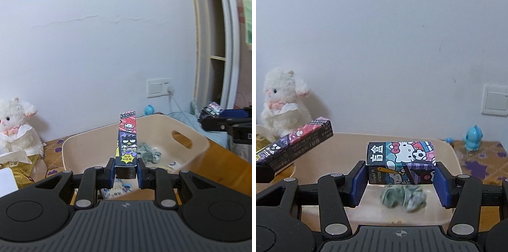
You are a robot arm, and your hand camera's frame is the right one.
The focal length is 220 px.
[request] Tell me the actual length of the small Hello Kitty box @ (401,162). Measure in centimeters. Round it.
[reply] 4 cm
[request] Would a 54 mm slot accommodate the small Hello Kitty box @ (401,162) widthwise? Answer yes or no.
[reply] yes
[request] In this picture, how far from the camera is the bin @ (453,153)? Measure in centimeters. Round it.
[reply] 34 cm
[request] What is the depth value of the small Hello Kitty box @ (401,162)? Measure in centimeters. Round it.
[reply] 14 cm
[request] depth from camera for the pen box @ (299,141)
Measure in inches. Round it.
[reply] 8 in
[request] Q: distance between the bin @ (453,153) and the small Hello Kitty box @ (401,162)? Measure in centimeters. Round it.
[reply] 23 cm
